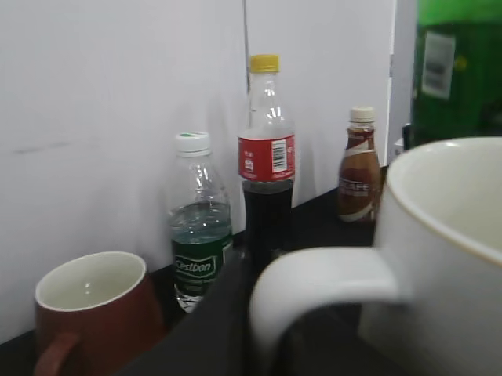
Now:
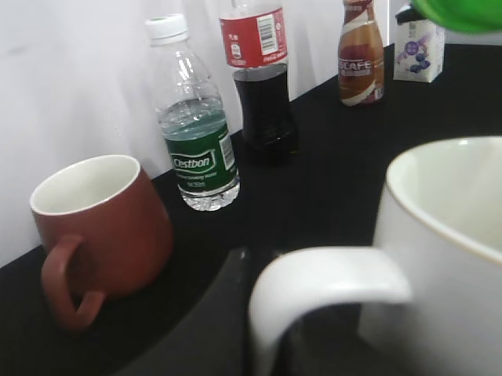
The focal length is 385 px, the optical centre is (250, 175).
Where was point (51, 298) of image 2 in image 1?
out of view
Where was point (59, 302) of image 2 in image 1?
out of view
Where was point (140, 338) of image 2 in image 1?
out of view
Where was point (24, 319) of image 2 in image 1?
out of view
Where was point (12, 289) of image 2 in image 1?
out of view
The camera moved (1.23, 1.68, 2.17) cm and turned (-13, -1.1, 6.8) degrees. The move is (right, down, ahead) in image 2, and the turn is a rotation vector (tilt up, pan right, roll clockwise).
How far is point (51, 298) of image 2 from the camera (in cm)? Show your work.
In image 1: out of view, so can't triangulate
Depth by eye ≈ 22.8 cm
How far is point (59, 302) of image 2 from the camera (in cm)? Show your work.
In image 1: out of view, so can't triangulate
Depth by eye ≈ 22.9 cm
